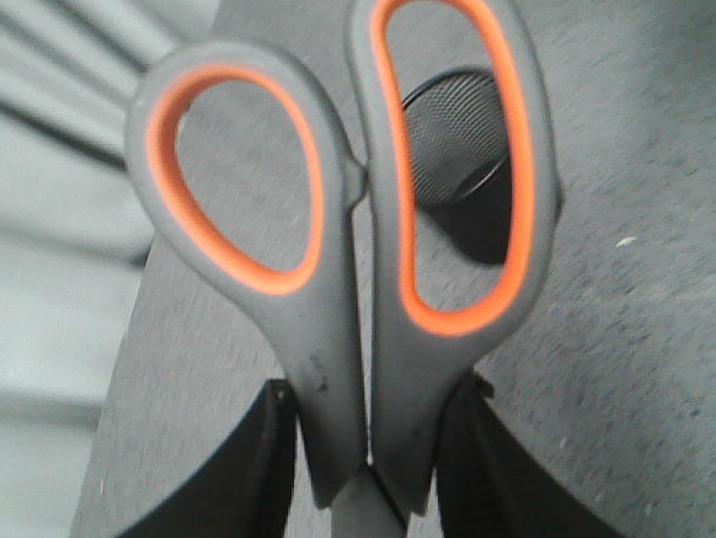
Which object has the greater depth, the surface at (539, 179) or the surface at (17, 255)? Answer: The surface at (17, 255) is deeper.
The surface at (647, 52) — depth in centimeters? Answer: That's 39.8 cm.
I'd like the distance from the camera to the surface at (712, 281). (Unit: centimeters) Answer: Depth: 32.4 cm.
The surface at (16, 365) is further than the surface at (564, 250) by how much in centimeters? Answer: Something like 12.5 cm.
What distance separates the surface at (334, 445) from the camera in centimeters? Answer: 11.0 cm.
